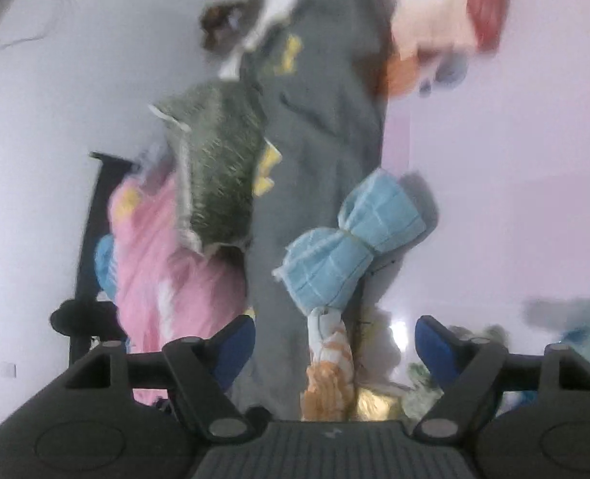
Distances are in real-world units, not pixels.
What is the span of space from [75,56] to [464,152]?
2.743 m

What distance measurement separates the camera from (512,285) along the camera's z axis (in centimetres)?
23.2

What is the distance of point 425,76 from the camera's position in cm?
34.6

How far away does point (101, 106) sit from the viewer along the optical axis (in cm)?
212.3

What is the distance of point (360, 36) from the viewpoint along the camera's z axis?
372mm

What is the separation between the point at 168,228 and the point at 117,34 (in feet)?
7.850

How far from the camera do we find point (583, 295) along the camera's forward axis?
0.593 feet

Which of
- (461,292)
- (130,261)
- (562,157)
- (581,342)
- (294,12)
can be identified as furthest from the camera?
(130,261)

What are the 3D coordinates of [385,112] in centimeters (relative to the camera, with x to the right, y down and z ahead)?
(9.9, -14.3, 37.8)

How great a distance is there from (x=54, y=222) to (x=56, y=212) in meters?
0.065

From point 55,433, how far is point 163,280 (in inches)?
20.79

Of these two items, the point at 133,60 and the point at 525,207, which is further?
the point at 133,60

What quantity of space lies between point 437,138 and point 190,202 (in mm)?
372

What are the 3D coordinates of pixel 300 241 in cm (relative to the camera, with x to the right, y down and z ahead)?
(0.5, 0.2, 35.6)

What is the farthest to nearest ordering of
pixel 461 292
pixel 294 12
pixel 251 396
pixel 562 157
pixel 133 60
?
pixel 133 60 → pixel 294 12 → pixel 251 396 → pixel 461 292 → pixel 562 157

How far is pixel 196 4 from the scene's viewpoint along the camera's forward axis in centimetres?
229.2

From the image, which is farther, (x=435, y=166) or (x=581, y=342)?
(x=435, y=166)

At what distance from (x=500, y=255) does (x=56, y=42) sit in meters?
2.929

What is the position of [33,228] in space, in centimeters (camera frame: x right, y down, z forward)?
(-168.9, -7.0, 188.0)

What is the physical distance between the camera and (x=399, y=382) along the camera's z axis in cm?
29.7

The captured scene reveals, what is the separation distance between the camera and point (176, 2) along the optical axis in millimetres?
2257

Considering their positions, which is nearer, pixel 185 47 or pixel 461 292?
pixel 461 292

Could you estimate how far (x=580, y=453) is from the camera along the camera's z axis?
38 millimetres
